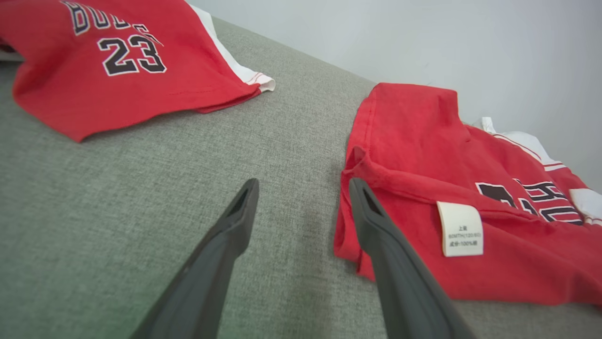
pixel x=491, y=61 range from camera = 466mm
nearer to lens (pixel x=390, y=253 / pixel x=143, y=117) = pixel x=390, y=253
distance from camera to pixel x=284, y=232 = 119mm
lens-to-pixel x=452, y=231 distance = 125mm
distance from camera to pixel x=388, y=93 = 227mm
